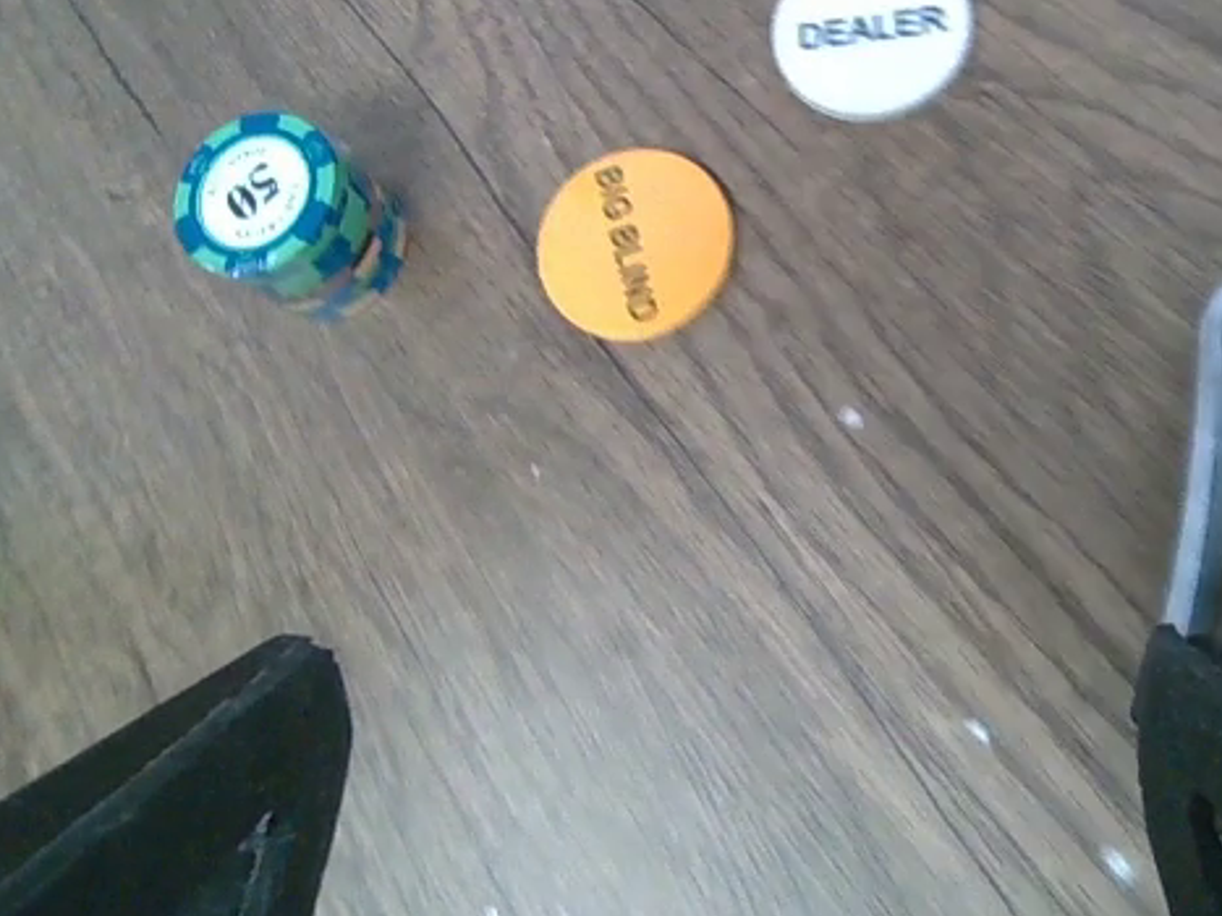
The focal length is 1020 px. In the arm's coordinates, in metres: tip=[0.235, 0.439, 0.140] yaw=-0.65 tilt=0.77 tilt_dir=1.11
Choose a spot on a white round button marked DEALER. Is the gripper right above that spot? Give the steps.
White round button marked DEALER: pixel (870, 35)
Going straight down, the gripper lands at: (844, 679)
Error right in the image ≈ 0.012 m
Error up in the image ≈ 0.146 m
Image right, in the arm's axes = (cos(yaw), sin(yaw)) = (cos(-0.65), sin(-0.65)) = (0.796, -0.605)
Image up, in the arm's axes = (-sin(yaw), cos(yaw)) = (0.605, 0.796)
Move = error right × image right + error up × image up = 0.012 × (0.796, -0.605) + 0.146 × (0.605, 0.796) = (0.098, 0.109) m
Goal = tip + move = (0.235, 0.439) + (0.098, 0.109) = (0.333, 0.548) m
Distance to move = √(0.098² + 0.109²) = 0.147 m
Lined up (within 0.02 m)? 0.147 ≥ 0.02, so no
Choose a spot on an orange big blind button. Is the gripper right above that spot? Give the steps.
Orange big blind button: pixel (637, 231)
Going straight down, the gripper lands at: (844, 679)
Error right in the image ≈ -0.045 m
Error up in the image ≈ 0.100 m
Image right, in the arm's axes = (cos(yaw), sin(yaw)) = (cos(-0.65), sin(-0.65)) = (0.796, -0.605)
Image up, in the arm's axes = (-sin(yaw), cos(yaw)) = (0.605, 0.796)
Move = error right × image right + error up × image up = -0.045 × (0.796, -0.605) + 0.100 × (0.605, 0.796) = (0.025, 0.107) m
Goal = tip + move = (0.235, 0.439) + (0.025, 0.107) = (0.260, 0.546) m
Distance to move = √(0.025² + 0.107²) = 0.110 m
Lined up (within 0.02 m)? 0.110 ≥ 0.02, so no
